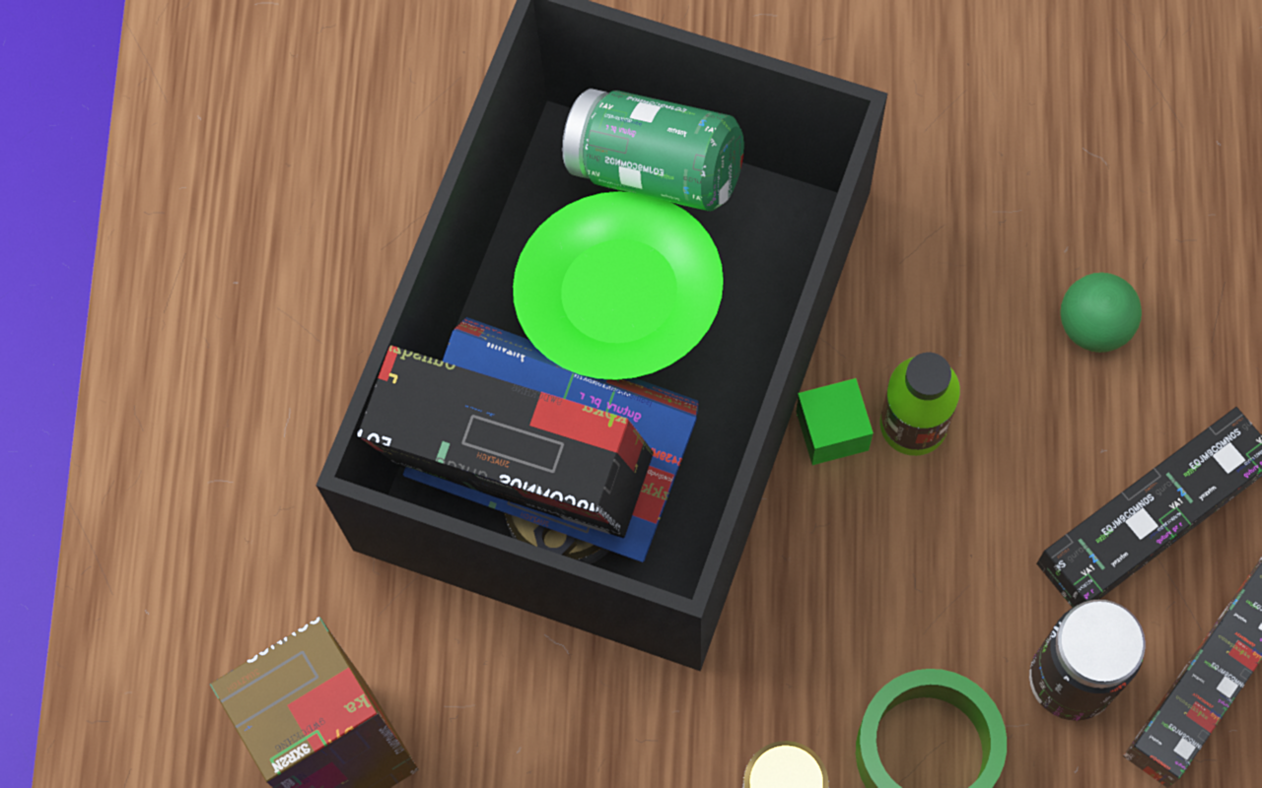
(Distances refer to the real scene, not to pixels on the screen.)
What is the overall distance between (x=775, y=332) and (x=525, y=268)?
0.704ft

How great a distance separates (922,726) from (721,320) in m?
0.325

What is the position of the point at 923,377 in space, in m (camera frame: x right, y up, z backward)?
(0.195, 0.011, -1.552)

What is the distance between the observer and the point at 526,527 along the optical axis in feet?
5.262

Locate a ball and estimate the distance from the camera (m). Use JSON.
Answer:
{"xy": [1100, 312], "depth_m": 1.624}

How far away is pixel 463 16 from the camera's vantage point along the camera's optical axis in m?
1.769

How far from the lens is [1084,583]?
157.9 cm

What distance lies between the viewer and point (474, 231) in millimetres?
1647

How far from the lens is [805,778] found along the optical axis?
4.755 feet

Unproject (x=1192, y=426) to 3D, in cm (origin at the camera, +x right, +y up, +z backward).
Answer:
(40.0, -2.4, -165.3)

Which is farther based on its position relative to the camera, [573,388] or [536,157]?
[536,157]

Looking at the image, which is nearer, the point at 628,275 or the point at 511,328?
the point at 628,275

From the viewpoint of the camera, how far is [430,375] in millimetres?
1454

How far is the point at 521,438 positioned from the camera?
1435 millimetres

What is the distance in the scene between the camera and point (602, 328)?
155.0cm

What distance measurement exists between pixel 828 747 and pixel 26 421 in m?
1.111

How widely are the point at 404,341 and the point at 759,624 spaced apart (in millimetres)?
318

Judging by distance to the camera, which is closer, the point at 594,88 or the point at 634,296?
the point at 634,296
